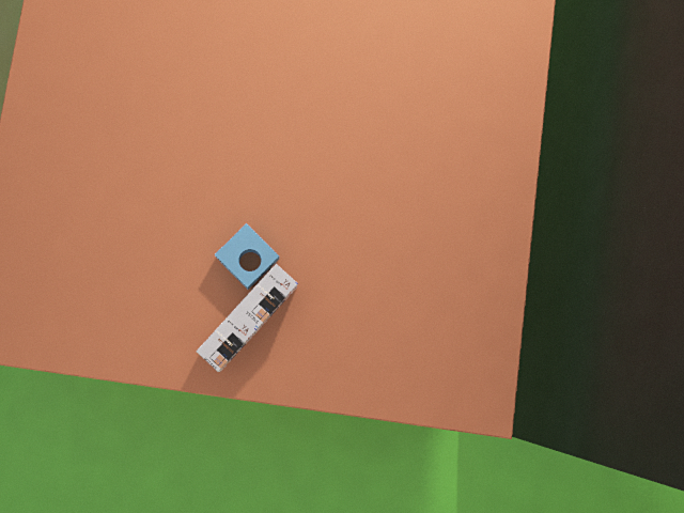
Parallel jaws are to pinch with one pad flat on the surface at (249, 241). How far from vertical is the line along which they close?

about 0°

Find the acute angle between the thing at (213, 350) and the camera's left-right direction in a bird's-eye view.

about 48°

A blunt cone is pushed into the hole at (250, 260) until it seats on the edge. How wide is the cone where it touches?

about 3.3 cm

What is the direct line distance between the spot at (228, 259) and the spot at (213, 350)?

about 13.9 cm

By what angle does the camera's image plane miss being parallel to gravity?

about 81°

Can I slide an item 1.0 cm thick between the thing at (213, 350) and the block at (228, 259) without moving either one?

no

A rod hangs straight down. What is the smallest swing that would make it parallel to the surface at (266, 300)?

about 90°

